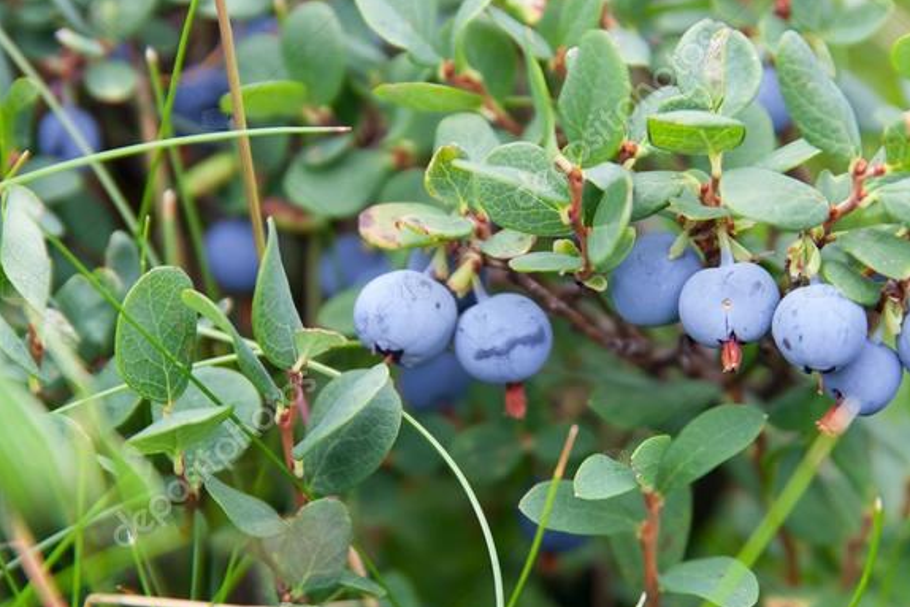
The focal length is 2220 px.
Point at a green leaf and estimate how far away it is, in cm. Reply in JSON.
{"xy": [275, 306], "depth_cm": 20.4}
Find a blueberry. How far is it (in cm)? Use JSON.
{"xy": [406, 316], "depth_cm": 20.7}
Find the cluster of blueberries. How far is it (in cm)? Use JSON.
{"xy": [804, 322], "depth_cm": 19.8}
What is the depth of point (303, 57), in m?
0.24
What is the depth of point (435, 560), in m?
0.27
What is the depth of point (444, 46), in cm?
22.9
